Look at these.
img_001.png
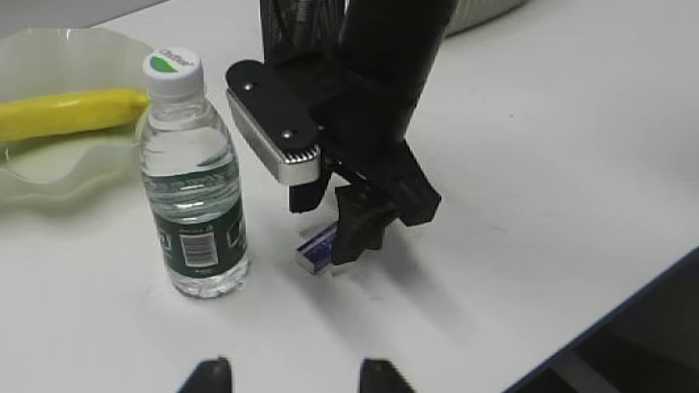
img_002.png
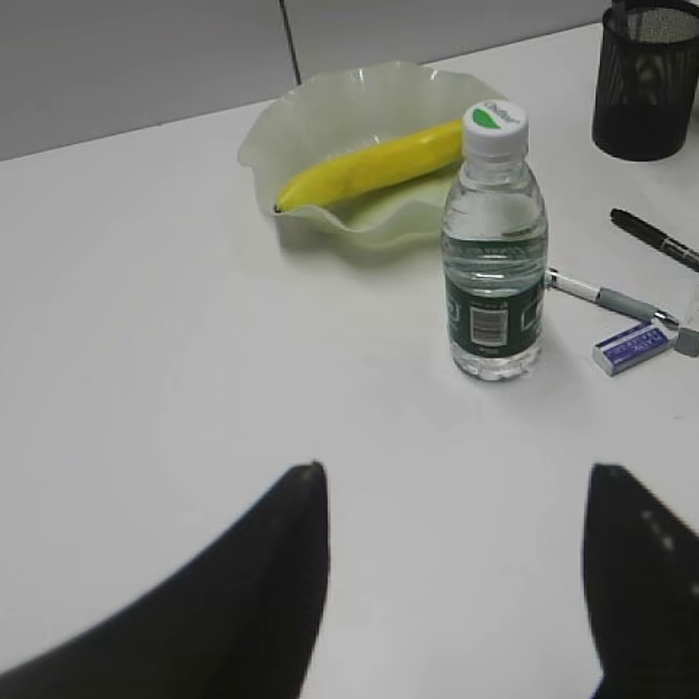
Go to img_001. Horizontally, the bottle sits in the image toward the left.
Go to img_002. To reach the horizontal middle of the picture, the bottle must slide left.
